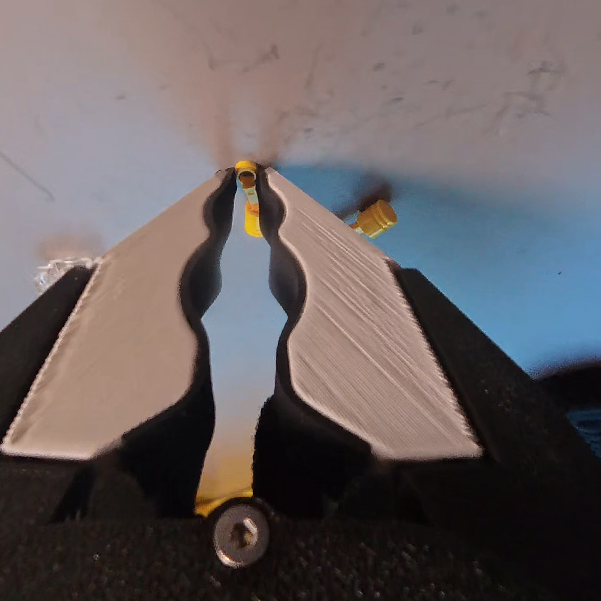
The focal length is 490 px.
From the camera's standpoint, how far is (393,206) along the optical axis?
0.166m

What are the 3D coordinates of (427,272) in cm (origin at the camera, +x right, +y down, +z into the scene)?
(4.9, -1.4, 19.9)

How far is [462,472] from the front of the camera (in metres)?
0.069

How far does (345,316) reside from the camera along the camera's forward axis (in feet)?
0.289

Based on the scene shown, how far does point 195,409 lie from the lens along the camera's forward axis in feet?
0.238

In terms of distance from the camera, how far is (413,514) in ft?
0.219

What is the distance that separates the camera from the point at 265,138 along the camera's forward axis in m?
0.138

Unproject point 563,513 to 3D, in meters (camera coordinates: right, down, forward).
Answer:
(0.031, 0.024, 0.066)

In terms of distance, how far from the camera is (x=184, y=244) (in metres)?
0.100

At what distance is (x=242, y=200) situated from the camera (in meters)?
0.159

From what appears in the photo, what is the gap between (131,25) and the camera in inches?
4.17

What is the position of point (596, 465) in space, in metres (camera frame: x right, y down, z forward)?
(0.037, 0.020, 0.071)
